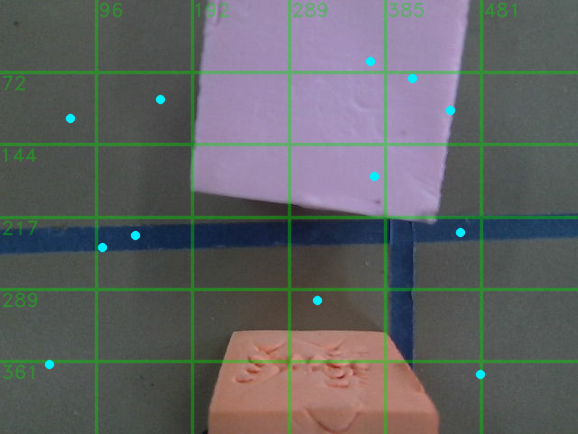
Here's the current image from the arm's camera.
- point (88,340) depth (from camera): 165 millimetres.
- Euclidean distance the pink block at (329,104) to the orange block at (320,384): 79 millimetres.
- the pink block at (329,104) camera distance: 101 millimetres.
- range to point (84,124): 157 millimetres.
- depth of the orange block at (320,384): 123 millimetres.
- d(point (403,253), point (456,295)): 28 millimetres.
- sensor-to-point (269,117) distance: 101 millimetres.
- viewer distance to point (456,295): 169 millimetres.
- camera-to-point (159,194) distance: 160 millimetres.
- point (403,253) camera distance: 166 millimetres.
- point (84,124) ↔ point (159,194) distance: 38 millimetres.
